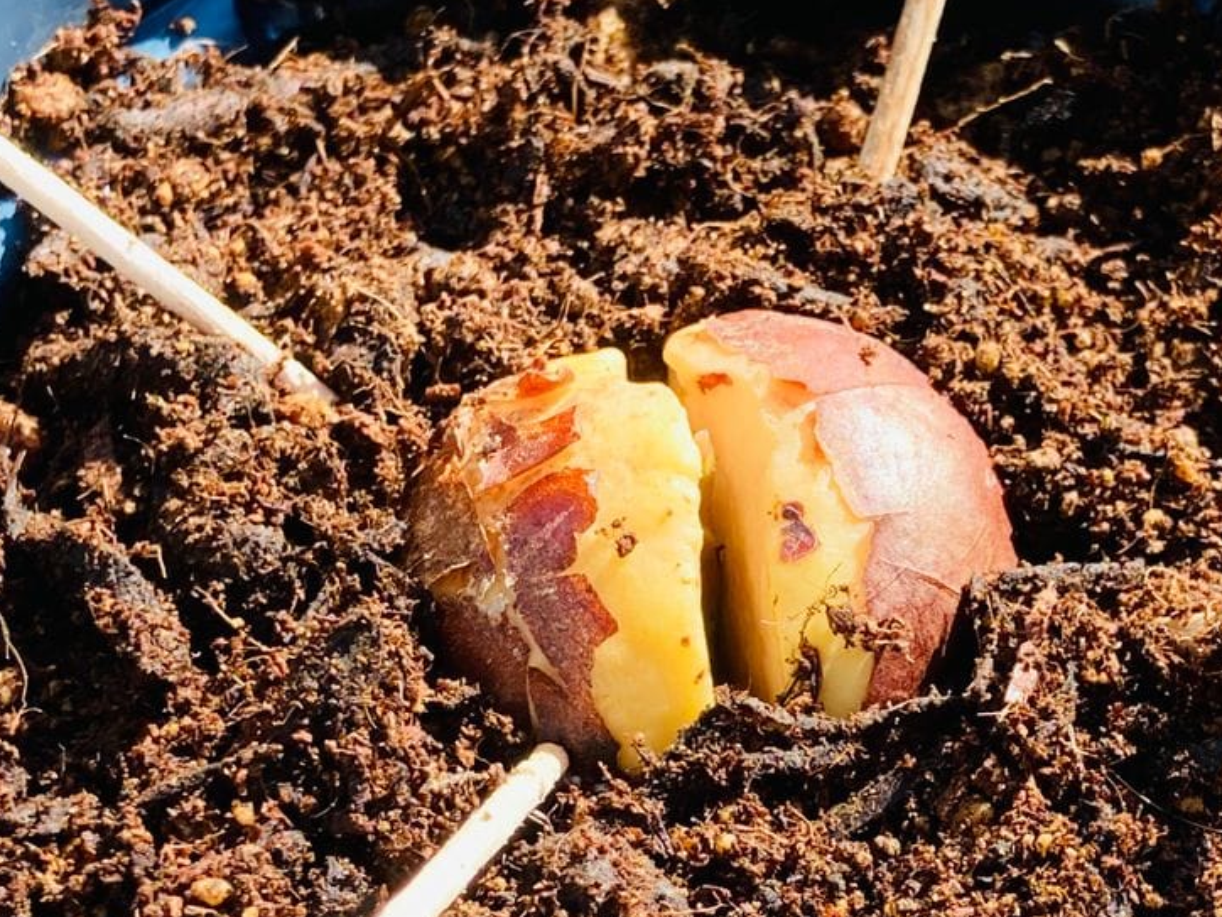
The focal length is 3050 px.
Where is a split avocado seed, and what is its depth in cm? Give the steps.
Pixel: (706, 531)
Opposite edges: (414, 575), (998, 483)
Size in pixels = √((998 - 414)² + (575 - 483)²) = 591 px
Actual size ≈ 4.4 cm
Depth = focal length × actual size / size in pixels = 3050 × 4.4 / 591 = 22.7 cm
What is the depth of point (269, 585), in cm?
23.1
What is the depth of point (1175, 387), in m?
0.25
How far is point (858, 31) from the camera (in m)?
0.28
